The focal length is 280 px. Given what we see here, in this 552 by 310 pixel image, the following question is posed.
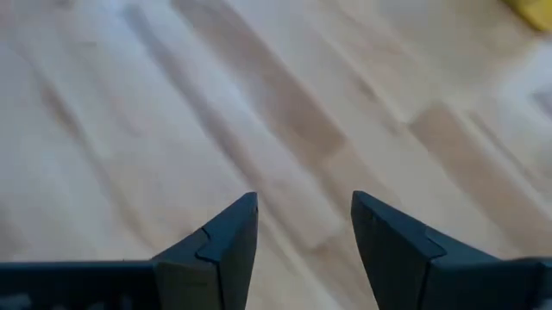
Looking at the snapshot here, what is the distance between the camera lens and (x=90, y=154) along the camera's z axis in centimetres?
24.4

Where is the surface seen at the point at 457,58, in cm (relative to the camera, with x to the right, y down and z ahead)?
(14.8, -8.2, 23.4)

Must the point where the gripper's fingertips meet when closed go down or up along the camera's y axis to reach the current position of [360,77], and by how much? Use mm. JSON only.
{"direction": "up", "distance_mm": 86}

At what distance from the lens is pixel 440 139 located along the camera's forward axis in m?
0.224

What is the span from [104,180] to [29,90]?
118 millimetres

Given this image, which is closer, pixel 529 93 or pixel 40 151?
pixel 529 93

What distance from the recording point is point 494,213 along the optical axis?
21.2cm

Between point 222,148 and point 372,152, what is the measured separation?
0.406 feet

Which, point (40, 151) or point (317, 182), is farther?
point (40, 151)

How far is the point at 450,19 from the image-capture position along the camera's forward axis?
24.0cm

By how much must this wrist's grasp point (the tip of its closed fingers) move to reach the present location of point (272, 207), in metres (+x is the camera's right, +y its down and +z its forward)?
(-0.017, 0.022, 0.116)

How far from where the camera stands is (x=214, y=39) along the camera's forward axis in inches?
9.94

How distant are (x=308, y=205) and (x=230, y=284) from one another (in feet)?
0.515

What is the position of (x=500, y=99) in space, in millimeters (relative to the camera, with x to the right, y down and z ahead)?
(179, -46, 226)

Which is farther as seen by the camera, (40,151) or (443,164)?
(40,151)

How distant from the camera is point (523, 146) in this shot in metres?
0.219

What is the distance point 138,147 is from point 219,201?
86 millimetres

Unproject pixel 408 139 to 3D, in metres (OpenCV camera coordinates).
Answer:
(0.103, -0.013, 0.226)

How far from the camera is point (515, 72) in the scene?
0.229 m

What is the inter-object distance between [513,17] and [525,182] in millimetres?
141

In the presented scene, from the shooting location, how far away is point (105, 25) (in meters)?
0.263

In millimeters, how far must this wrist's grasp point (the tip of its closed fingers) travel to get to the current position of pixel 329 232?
120

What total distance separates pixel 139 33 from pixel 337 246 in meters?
0.259

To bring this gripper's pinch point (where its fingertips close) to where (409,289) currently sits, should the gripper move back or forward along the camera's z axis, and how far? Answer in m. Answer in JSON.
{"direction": "back", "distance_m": 0.043}

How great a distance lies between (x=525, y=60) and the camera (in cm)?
22.9
